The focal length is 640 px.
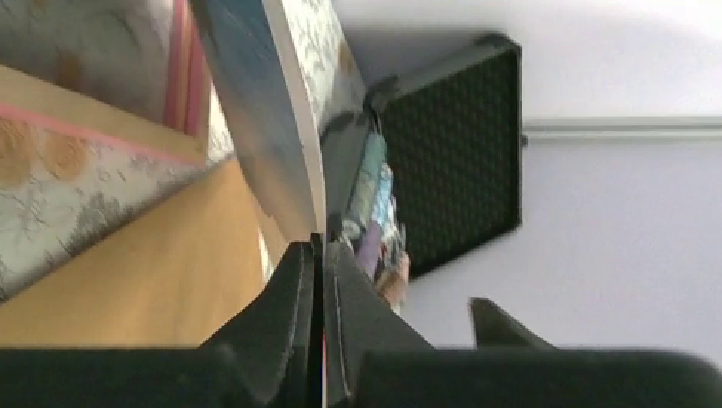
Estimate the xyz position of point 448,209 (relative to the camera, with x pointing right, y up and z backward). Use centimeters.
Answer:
(12.2, -0.7, -91.1)

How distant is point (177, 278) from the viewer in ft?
1.305

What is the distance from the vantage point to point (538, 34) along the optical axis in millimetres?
791

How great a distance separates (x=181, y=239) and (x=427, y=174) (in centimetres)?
49.6

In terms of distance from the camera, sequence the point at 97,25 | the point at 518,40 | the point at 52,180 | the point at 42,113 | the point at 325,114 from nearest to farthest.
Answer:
the point at 42,113
the point at 52,180
the point at 97,25
the point at 325,114
the point at 518,40

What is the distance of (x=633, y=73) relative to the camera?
859mm

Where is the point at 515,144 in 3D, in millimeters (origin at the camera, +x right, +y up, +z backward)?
(212, 83, -889)

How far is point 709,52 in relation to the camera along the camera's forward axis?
2.618 feet

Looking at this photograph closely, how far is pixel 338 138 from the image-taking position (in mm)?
703

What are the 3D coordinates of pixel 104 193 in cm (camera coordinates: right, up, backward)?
(-13.5, 0.6, -32.9)

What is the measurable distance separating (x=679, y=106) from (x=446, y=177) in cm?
36.8

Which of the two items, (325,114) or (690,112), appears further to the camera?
(690,112)

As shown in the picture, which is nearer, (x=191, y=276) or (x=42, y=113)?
(x=42, y=113)

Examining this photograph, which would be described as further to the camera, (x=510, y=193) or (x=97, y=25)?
(x=510, y=193)

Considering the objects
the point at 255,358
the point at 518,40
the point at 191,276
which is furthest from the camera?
the point at 518,40

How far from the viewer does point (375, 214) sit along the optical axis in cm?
70.2

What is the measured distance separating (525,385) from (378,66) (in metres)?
0.885

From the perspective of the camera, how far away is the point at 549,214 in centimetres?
98.8

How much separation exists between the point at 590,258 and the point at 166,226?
2.403 feet

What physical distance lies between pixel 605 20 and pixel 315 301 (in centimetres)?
74.9

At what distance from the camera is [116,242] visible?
1.100ft

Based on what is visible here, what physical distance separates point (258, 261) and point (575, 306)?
1.891 ft

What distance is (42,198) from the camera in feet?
0.936
